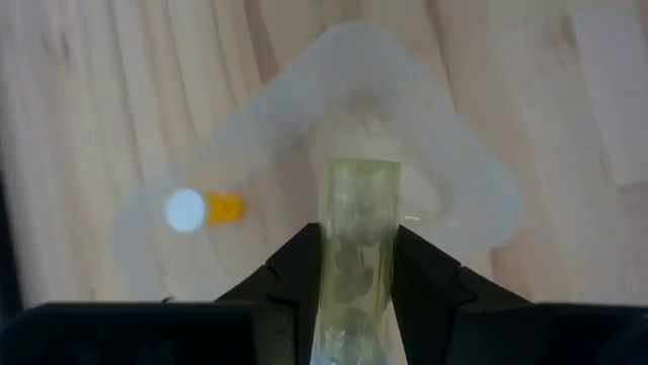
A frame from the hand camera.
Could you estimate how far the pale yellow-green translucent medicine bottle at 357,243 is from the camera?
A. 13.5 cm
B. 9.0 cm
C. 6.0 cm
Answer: B
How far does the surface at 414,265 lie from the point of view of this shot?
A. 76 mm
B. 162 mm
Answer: A
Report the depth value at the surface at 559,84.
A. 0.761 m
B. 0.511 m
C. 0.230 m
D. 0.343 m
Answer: C
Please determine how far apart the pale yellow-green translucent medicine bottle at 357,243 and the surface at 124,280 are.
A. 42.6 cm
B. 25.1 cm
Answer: B
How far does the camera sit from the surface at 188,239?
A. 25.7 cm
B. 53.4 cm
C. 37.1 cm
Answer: A
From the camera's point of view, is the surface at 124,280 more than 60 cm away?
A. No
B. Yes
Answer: A
